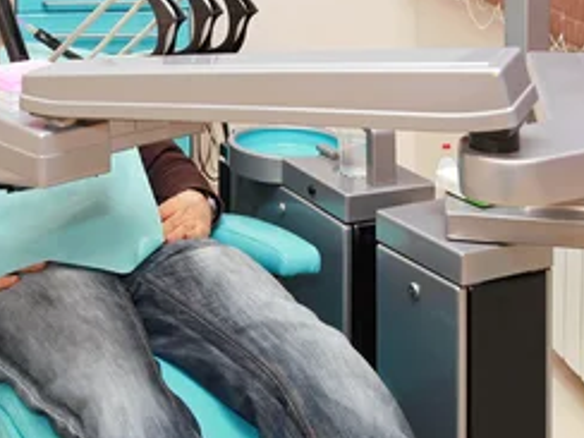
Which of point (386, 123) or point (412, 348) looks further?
point (412, 348)

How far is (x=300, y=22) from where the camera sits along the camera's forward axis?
195 inches

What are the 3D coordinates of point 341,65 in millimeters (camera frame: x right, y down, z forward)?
(47, -150, 1551)

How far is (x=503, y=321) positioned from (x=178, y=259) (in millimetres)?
507

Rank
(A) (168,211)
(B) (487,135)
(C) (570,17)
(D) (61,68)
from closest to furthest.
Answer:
(B) (487,135)
(D) (61,68)
(A) (168,211)
(C) (570,17)

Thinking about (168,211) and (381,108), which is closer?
(381,108)

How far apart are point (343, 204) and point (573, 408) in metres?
1.08

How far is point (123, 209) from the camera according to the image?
2388 mm

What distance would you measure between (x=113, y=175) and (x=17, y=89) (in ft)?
1.62

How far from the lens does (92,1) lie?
4.27 meters

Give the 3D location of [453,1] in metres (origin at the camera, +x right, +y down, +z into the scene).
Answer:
(0.43, -0.59, 4.30)

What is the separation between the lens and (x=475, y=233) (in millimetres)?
1881

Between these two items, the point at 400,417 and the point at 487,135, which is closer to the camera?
the point at 487,135

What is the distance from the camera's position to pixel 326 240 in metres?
2.53

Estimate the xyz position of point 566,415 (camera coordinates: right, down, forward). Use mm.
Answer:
(561, 404, 3281)

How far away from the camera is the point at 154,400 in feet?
6.62

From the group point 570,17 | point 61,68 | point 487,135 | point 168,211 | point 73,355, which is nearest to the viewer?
point 487,135

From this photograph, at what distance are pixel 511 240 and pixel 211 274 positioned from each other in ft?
2.09

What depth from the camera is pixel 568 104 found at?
164 cm

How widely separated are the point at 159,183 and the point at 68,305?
19.1 inches

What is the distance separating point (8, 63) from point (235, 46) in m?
0.32

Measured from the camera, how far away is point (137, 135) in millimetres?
1889

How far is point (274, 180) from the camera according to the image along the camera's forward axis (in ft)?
8.82
